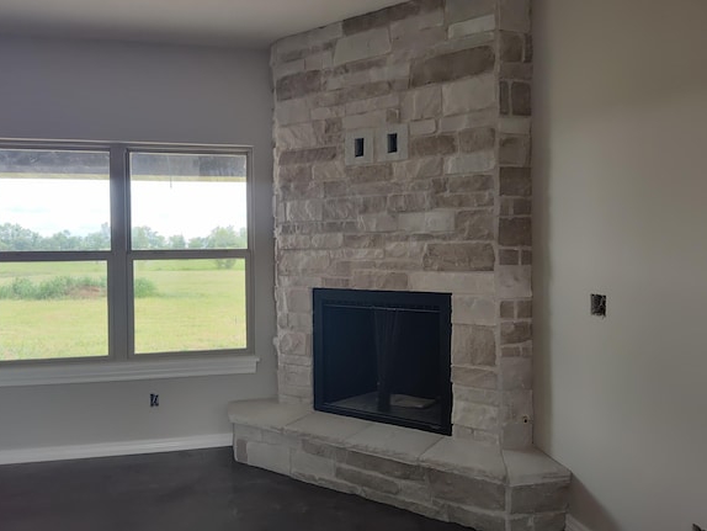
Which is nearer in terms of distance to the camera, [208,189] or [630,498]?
[630,498]

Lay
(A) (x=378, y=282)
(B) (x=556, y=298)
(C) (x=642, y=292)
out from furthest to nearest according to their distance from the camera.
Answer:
(A) (x=378, y=282)
(B) (x=556, y=298)
(C) (x=642, y=292)

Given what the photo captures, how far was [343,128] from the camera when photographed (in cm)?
359

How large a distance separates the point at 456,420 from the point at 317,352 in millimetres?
1084

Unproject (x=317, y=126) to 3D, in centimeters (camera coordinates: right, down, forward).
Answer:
(-24, -93, 370)

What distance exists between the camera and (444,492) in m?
2.96

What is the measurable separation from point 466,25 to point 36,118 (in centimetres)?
287

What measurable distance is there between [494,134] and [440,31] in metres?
0.70

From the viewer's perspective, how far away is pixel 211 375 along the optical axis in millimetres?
4028

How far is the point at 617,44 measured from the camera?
236 centimetres

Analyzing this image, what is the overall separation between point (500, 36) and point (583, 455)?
2.19 meters

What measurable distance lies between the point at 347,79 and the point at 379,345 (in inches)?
68.9

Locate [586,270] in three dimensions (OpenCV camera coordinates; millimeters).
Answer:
(1101, 23, 2631)

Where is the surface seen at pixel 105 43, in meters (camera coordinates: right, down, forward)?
(-1.72, -1.54, 3.79)

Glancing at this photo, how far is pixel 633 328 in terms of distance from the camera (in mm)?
2329

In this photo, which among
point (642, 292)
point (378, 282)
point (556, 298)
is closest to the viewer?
point (642, 292)

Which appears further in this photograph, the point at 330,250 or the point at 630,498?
the point at 330,250

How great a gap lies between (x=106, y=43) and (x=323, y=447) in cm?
308

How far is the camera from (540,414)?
304cm

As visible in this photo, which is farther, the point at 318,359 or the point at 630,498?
the point at 318,359

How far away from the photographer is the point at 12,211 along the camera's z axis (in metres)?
3.80

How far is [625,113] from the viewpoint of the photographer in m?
2.34

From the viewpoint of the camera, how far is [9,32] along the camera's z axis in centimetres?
362
